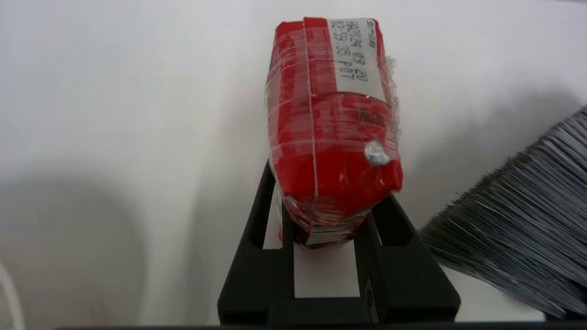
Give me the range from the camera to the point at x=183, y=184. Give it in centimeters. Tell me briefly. The depth is 15.2 centimetres.
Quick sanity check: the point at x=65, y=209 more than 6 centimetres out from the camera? Yes
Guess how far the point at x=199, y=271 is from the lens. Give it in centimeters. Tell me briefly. It's roughly 13.4 centimetres from the lens.
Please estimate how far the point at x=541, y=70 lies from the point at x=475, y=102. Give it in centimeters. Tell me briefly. I'd say 6.4 centimetres.
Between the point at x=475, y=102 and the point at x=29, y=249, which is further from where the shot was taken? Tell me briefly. The point at x=475, y=102 is the more distant one.
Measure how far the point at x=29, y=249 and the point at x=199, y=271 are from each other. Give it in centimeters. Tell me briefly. Roughly 7.8 centimetres.
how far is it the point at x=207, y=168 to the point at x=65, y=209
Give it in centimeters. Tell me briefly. I get 7.0 centimetres.
